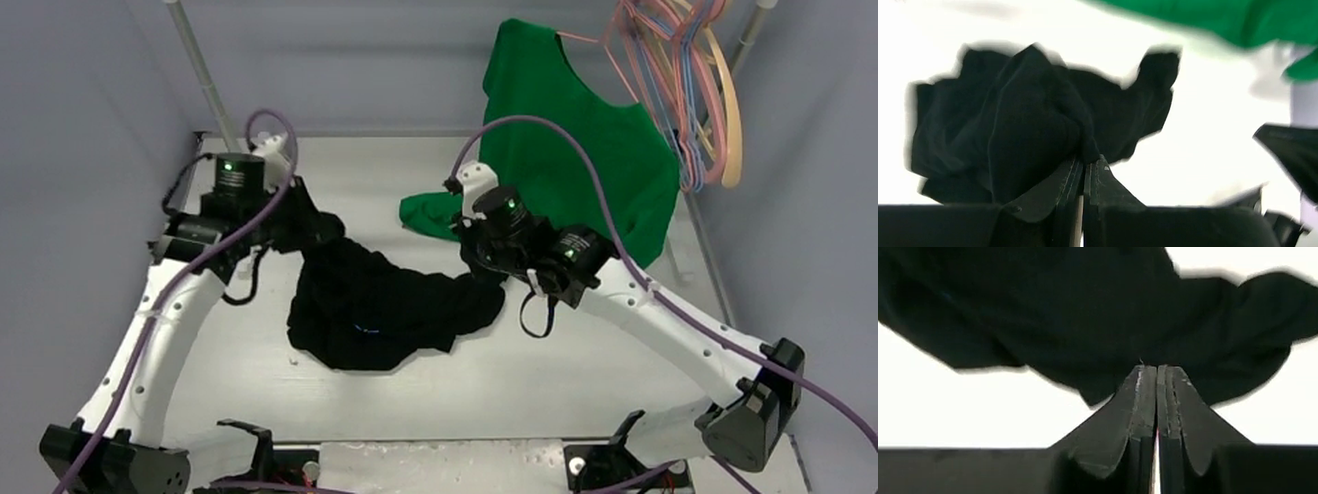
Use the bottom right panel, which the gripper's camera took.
What is the separation between the fingertips and the t-shirt at <992, 260> in centimeters? Round it. Just the number.
19
